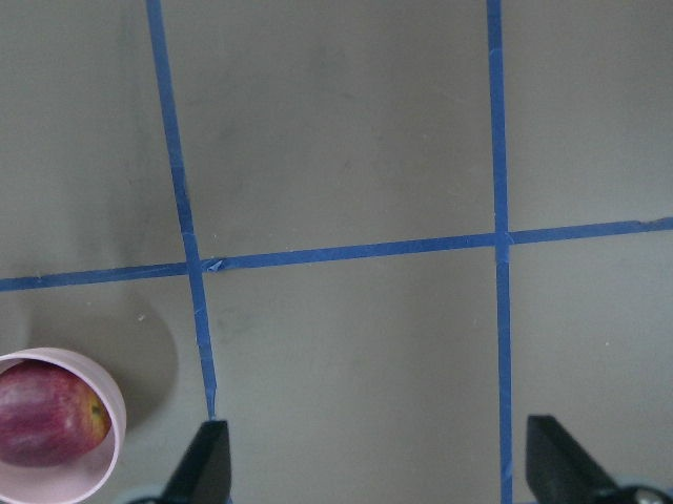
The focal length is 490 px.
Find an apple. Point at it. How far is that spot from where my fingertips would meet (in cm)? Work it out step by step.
Where the fingertips would meet: pixel (374, 429), depth ~ 16.0 cm
Apple: pixel (55, 419), depth ~ 32.4 cm
Ahead = object depth - fingertip depth = 32.4 - 16.0 = 16.4 cm
Right of the fingertips ~ -20.1 cm
Down from the fingertips ~ 5.3 cm
Straight-line distance = sqrt(ahead**2 + right**2 + down**2) = sqrt(16.4**2 + (-20.1)**2 + 5.3**2) = 26.5 cm
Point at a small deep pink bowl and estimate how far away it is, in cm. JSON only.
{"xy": [66, 483], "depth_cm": 35.9}
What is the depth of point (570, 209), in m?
0.37
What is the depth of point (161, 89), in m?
0.34
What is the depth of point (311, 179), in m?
0.36
